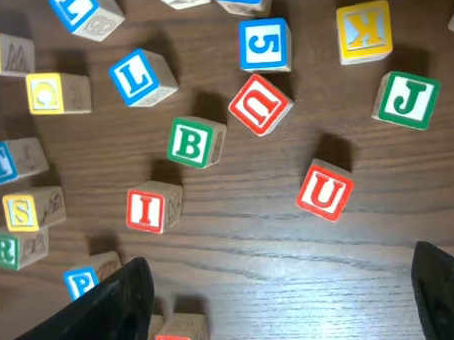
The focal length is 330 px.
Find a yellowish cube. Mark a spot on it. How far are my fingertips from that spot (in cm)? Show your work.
Where the fingertips would meet: at (271, 278), depth ~ 9.5 cm
Yellowish cube: at (365, 34), depth ~ 19.2 cm
Forward = object depth - fingertip depth = 19.2 - 9.5 = 9.7 cm
Right of the fingertips ~ 5.6 cm
Down from the fingertips ~ -10.9 cm
Total distance = sqrt(forward**2 + right**2 + down**2) = sqrt(9.7**2 + 5.6**2 + (-10.9)**2) = 15.6 cm
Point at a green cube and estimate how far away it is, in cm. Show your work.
Pixel: (409, 91)
Edges: (378, 92), (434, 106)
Apparent span = sqrt((434 - 378)**2 + (106 - 92)**2) = 58 px
Actual span ~ 3.3 cm
Depth = focal length * actual span / apparent span = 330 * 3.3 / 58 = 18.8 cm
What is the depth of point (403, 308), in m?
0.243
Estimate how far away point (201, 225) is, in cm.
26.4
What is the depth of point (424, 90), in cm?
19.0
